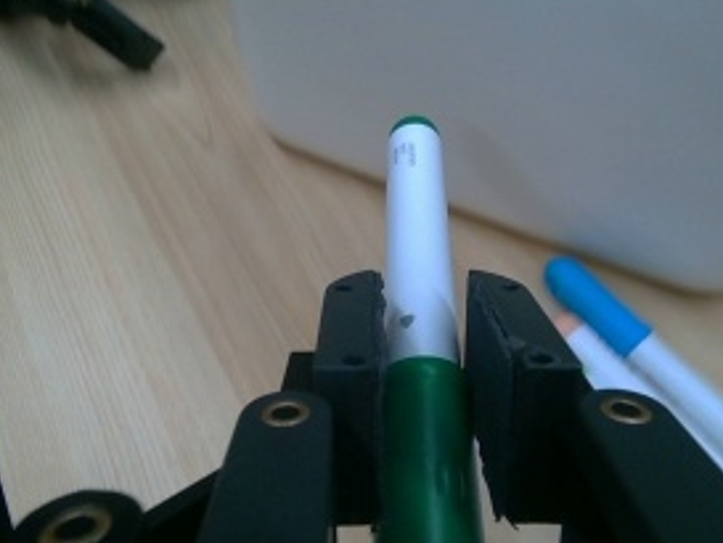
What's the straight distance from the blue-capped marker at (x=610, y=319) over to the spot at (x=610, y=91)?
8.8 centimetres

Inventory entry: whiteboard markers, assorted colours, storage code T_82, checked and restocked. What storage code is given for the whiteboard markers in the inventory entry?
The storage code is T_82.

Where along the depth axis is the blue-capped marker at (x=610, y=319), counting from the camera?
21.7 centimetres

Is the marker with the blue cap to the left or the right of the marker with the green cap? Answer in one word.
Right

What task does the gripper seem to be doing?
Picking up or moving a marker

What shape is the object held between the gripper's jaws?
It is a long, thin cylinder.

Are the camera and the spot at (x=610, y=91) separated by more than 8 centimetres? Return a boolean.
True

